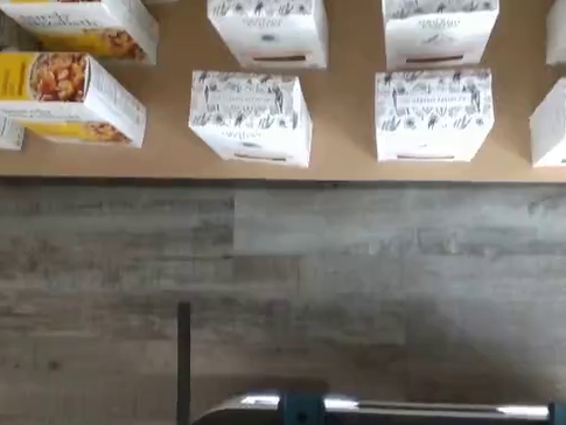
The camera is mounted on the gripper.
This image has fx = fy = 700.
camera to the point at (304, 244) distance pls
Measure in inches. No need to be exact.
The depth is 40in.
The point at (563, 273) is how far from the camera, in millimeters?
Around 953mm.
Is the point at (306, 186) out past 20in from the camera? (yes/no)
yes
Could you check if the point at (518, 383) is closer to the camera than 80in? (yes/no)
yes
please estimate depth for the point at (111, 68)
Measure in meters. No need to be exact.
Approximately 1.01m.
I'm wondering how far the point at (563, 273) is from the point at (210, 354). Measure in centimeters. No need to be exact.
It comes to 50cm.
